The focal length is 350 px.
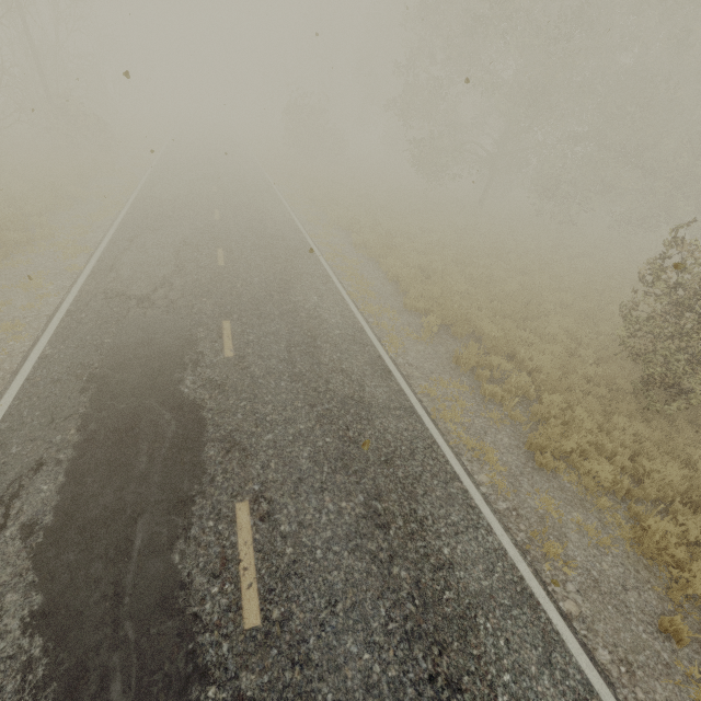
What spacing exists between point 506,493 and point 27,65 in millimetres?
34286

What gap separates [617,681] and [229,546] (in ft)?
16.0

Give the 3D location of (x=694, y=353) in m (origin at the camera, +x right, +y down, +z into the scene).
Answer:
(7.44, 0.06, 7.57)

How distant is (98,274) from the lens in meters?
9.93

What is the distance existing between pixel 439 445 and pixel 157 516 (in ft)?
15.3

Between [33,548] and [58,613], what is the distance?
95 centimetres

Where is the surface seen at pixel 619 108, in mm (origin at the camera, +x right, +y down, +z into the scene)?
(13917, -12500, 18141)

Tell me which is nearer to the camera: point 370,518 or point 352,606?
point 352,606

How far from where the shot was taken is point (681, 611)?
4875 millimetres

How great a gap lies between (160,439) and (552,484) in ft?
22.4

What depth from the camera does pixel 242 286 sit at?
1034 centimetres

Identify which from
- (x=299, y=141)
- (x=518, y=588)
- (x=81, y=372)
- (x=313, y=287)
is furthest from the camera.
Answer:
(x=299, y=141)

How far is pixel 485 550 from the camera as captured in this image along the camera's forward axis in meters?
5.00

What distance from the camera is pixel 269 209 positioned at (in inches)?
696

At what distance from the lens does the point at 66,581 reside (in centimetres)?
396

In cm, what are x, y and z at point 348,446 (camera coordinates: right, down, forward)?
(-3, 167, 609)

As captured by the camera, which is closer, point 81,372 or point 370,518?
point 370,518

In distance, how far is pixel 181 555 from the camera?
170 inches

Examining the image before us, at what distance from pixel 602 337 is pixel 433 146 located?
669 inches

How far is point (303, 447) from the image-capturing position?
19.4 feet

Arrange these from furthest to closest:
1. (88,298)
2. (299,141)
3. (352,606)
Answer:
(299,141) > (88,298) > (352,606)

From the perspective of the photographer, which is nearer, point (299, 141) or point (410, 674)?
point (410, 674)
